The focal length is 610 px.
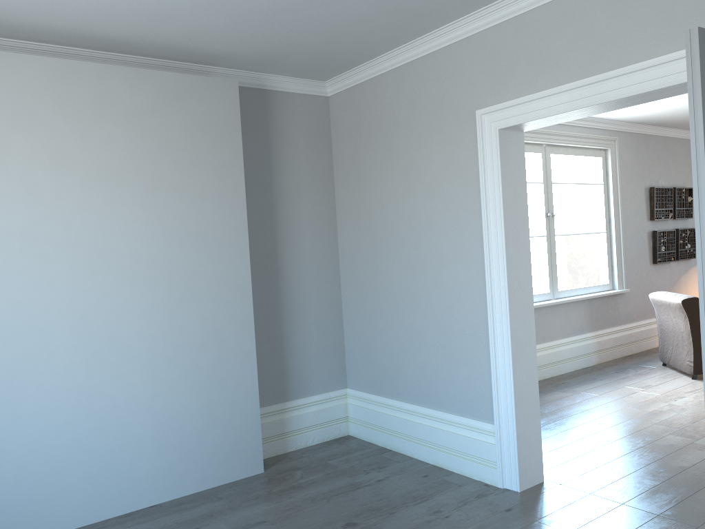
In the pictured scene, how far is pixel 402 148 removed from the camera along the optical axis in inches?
163

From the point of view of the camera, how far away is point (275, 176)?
449 centimetres

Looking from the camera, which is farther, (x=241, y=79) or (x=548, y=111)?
(x=241, y=79)

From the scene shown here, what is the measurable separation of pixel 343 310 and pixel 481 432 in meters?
1.55

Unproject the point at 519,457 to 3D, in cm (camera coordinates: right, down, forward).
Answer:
(95, 113, 349)

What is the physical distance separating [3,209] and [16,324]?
0.61m

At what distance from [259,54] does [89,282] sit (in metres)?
1.77

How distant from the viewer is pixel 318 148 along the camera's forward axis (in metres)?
4.72

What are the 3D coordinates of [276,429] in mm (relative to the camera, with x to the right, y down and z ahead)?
(-548, 1216, 4396)

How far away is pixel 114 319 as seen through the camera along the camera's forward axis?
3.52 meters

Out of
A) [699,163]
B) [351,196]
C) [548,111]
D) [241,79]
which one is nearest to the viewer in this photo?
[699,163]

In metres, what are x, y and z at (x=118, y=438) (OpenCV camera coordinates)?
(-1.35, 1.03, 3.52)

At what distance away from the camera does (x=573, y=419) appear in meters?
4.79

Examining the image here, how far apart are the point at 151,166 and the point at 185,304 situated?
86cm

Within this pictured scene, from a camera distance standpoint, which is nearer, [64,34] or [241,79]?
[64,34]

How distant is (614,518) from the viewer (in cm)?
309

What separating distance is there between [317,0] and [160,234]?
1.63m

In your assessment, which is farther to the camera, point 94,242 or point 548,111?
point 94,242

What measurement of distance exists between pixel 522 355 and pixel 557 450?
1.04m

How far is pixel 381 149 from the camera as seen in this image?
14.1ft

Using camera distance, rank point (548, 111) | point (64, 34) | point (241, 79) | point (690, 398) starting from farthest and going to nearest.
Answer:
point (690, 398)
point (241, 79)
point (64, 34)
point (548, 111)

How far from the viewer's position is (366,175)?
4464 millimetres

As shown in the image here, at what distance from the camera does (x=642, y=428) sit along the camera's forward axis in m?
4.47
